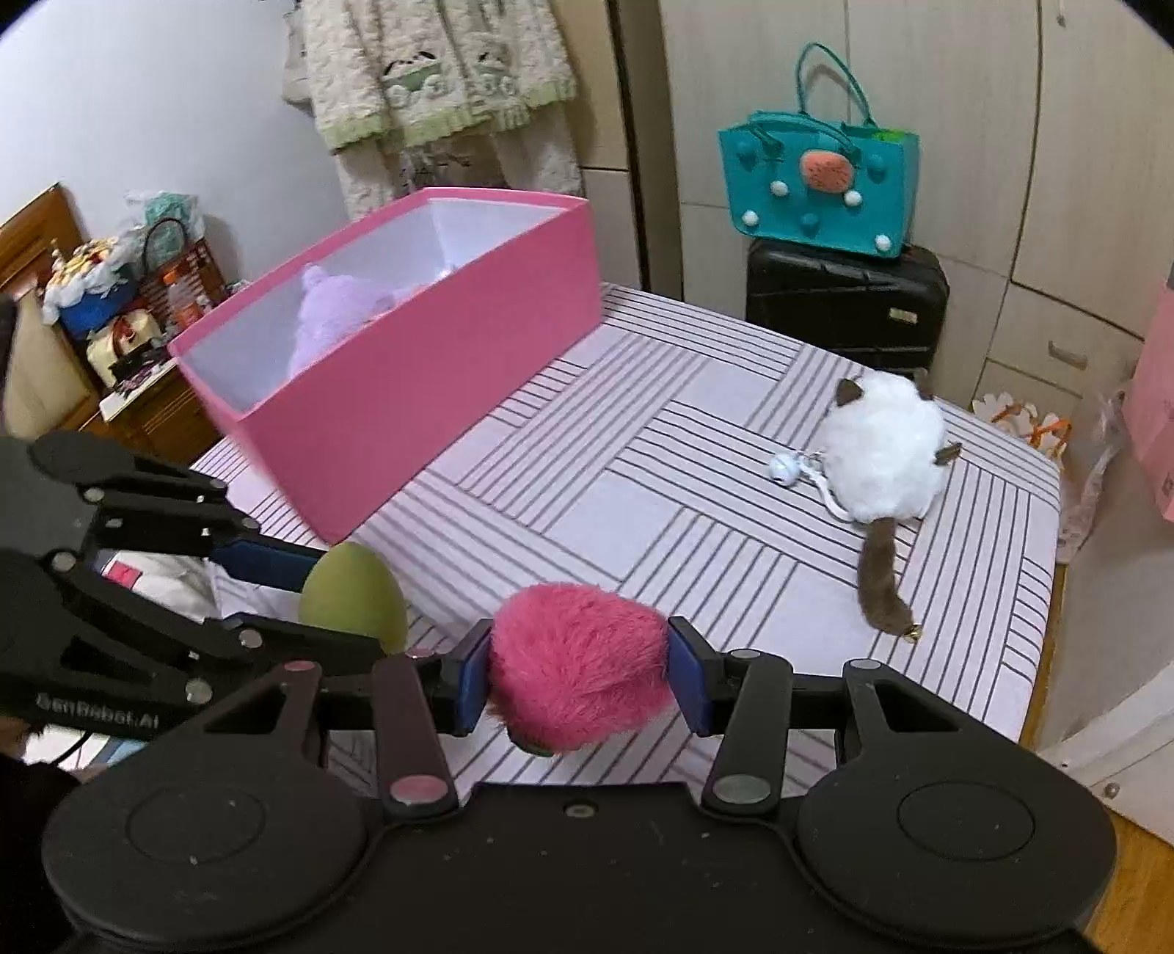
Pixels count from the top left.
Estimate how far from the lens the white plush is. Report lengths in centimetres.
23.6 centimetres
Do you know how wide the fluffy pink pom-pom is? Report lengths in centimetres.
4.5 centimetres
I'd like to know which is nearer the camera: the sponge at x=352, y=591 or the fluffy pink pom-pom.
the fluffy pink pom-pom
what is distance of the box at x=503, y=273 to the camera
Report lengths in centimetres.
31.8 centimetres
